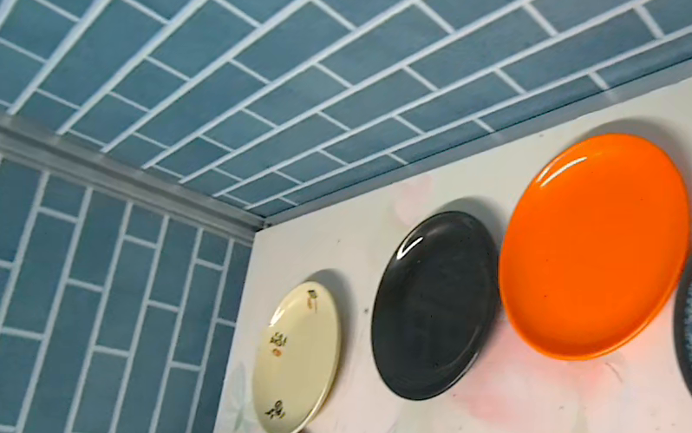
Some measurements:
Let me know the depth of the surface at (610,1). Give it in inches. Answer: 14.7 inches.
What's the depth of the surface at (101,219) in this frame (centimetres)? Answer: 81.6 centimetres.
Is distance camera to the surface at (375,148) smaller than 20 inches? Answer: No.
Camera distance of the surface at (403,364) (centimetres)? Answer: 48.9 centimetres.
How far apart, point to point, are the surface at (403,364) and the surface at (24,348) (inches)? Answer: 17.8 inches.
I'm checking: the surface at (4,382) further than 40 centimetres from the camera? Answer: Yes.
